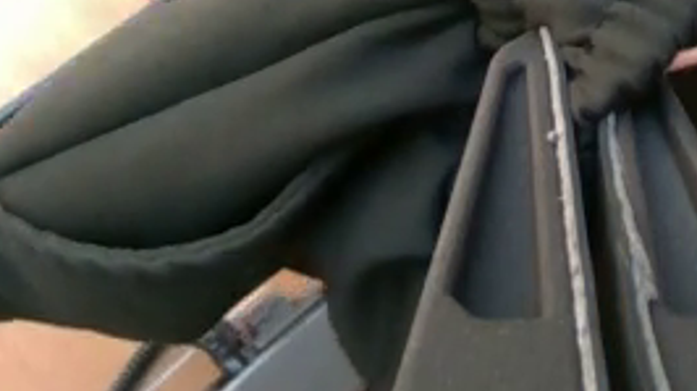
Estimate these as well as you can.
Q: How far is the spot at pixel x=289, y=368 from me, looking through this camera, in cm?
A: 99.4 centimeters
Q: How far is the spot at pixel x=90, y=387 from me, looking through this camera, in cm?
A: 111.5 centimeters
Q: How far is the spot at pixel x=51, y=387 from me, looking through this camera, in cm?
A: 110.5 centimeters
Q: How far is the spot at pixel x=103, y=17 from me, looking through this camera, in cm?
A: 113.3 centimeters
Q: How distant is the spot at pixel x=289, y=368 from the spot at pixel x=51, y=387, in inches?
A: 11.9 inches
